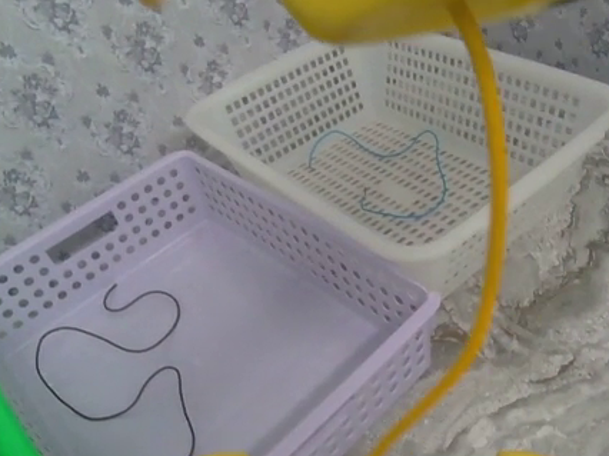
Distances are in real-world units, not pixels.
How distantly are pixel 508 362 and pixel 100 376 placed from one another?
0.33 meters

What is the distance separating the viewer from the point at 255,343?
469mm

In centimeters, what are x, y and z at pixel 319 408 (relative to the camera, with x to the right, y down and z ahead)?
(0.9, 10.3, 31.5)

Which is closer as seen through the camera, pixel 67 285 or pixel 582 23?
pixel 67 285

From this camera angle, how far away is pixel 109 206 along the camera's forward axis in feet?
1.79

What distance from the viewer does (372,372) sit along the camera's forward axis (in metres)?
0.33

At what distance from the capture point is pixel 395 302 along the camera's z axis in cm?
40.5

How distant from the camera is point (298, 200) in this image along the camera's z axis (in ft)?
1.43

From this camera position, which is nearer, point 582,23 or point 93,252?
point 93,252

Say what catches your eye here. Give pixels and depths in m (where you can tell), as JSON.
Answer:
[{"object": "purple basket", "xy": [329, 250], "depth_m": 0.442}, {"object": "single black cable", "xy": [167, 363]}, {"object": "white basket", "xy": [543, 79], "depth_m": 0.497}, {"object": "single blue cable", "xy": [443, 192]}]

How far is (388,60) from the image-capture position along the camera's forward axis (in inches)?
25.95

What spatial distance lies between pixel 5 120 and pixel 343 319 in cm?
34.6

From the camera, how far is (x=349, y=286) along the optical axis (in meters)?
0.45

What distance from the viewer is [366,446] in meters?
0.38

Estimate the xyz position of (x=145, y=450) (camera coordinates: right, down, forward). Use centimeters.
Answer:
(-11.7, 16.5, 41.4)

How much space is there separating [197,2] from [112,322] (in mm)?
333

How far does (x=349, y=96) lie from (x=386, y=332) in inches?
13.29
